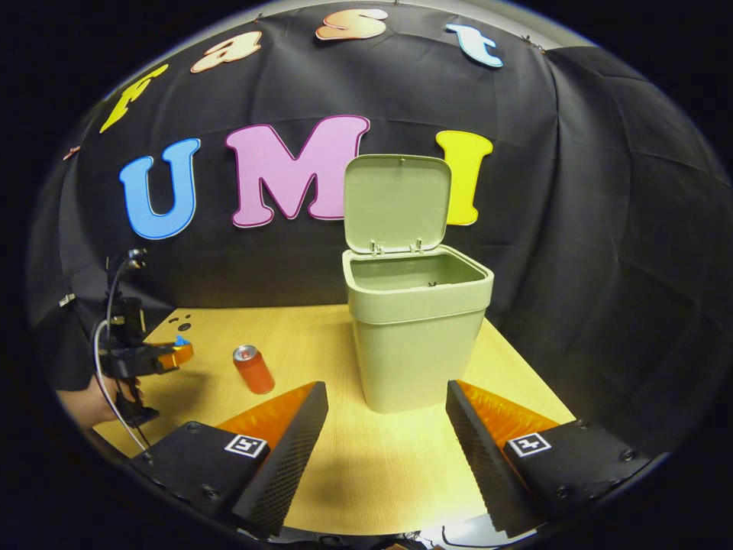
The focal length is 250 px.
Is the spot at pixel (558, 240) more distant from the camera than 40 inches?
nope
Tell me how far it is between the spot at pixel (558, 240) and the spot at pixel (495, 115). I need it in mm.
approximately 487 millimeters
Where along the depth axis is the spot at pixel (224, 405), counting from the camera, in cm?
approximately 38.9 centimeters
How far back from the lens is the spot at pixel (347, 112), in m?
approximately 0.465 meters
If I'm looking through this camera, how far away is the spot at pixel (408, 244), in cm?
approximately 47.0 centimeters
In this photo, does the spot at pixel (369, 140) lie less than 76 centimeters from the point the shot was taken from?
yep
